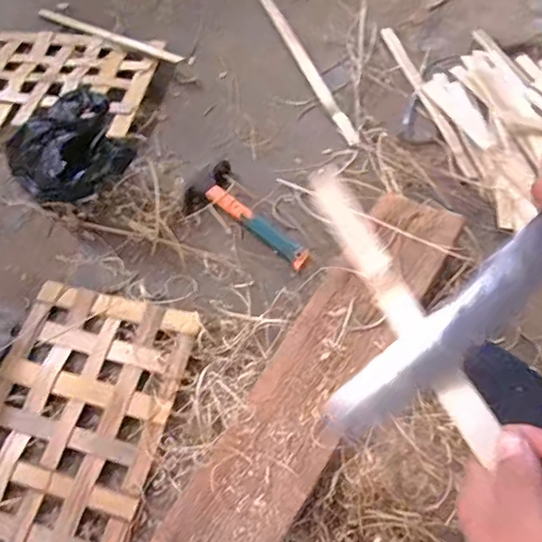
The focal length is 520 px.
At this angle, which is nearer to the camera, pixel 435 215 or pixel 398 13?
pixel 435 215

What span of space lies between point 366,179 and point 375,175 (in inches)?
0.58

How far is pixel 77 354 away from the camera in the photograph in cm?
64.7

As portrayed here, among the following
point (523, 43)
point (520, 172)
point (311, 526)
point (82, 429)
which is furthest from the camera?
point (523, 43)

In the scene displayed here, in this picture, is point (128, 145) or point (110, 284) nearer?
point (110, 284)

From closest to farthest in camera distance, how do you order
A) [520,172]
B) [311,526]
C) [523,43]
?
[311,526] < [520,172] < [523,43]

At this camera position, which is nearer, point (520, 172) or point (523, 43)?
point (520, 172)

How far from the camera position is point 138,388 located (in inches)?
24.24

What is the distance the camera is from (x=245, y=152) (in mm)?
793

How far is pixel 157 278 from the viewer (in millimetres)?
691

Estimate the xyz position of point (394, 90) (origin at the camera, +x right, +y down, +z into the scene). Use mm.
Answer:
(198, -292, 850)

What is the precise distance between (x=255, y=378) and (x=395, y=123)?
464mm

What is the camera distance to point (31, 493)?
56.9 cm

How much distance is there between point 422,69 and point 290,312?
490 millimetres

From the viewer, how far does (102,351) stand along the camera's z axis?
64.5cm

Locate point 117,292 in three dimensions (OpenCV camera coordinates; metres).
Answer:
(-0.205, 0.029, 0.682)

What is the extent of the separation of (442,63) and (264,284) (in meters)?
0.51

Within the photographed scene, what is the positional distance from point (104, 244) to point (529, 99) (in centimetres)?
67.7

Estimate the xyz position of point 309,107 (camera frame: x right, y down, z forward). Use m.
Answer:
(0.061, -0.259, 0.830)

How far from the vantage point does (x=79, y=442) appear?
0.59 m

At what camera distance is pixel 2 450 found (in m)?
0.59

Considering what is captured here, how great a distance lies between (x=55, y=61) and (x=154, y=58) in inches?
7.01

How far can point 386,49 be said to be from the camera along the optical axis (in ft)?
2.94
